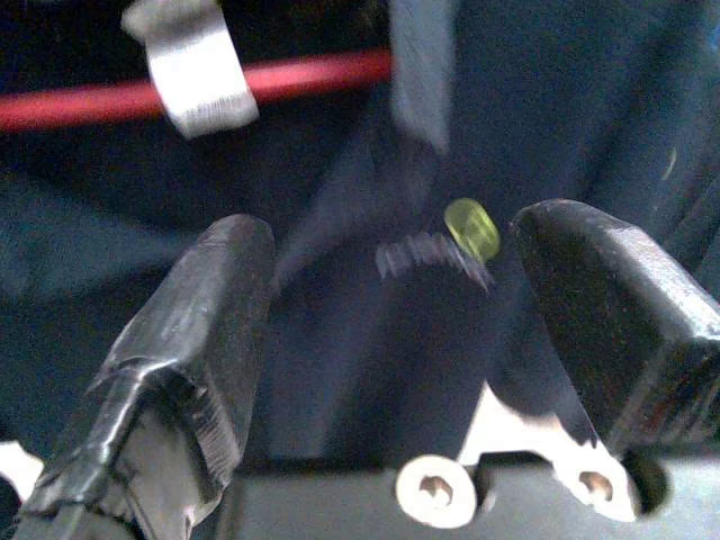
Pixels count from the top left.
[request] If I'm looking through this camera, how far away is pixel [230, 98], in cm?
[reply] It's 13.5cm away.
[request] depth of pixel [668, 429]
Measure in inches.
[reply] That's 2.5in.
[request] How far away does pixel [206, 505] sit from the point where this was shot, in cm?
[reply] It's roughly 6.6cm from the lens.
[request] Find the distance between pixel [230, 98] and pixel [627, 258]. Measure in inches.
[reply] It's about 4.5in.
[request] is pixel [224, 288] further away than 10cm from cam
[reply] No
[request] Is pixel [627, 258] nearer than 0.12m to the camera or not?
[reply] Yes
